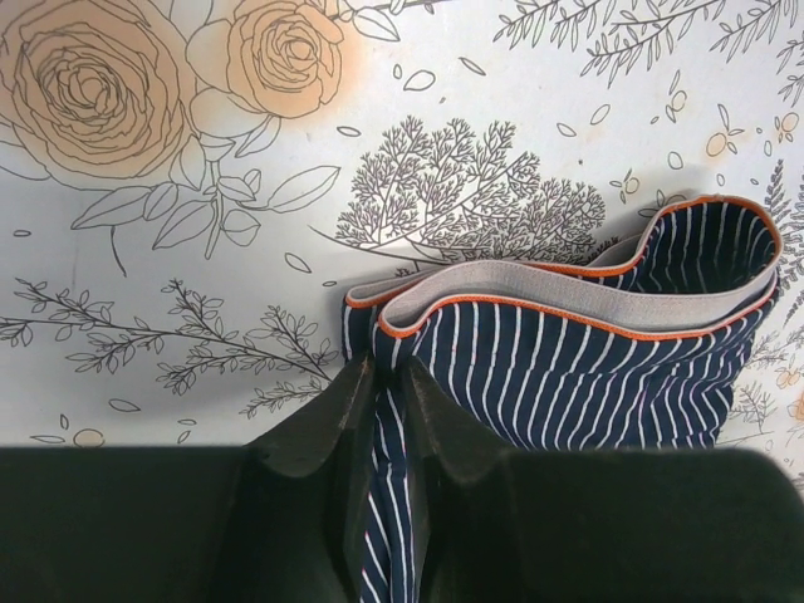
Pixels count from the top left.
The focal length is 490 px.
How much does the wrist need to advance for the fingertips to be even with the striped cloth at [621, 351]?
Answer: Roughly 11 mm.
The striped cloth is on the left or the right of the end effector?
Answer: Right.
